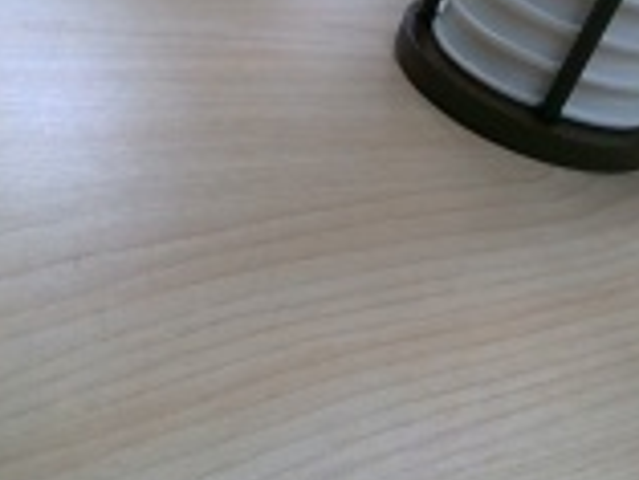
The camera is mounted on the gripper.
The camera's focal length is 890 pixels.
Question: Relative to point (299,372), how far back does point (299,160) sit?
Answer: The distance from the camera to point (299,160) exceeds that to point (299,372) by 6.2 cm.

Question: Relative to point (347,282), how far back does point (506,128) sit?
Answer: The distance from the camera to point (506,128) exceeds that to point (347,282) by 7.0 cm.

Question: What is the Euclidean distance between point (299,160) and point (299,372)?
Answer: Going straight from point (299,160) to point (299,372) covers 8.1 cm.

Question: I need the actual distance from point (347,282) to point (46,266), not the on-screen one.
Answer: The distance of point (347,282) from point (46,266) is about 7.4 cm.

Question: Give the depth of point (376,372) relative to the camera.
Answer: In camera coordinates, point (376,372) has a depth of 20.5 cm.

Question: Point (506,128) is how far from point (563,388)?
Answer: Point (506,128) lies at a distance from point (563,388) of about 10.5 cm.

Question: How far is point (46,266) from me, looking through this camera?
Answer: Point (46,266) appears at a camera distance of 20.0 cm.

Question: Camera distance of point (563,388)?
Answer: Point (563,388) is at a depth of 21.9 cm.

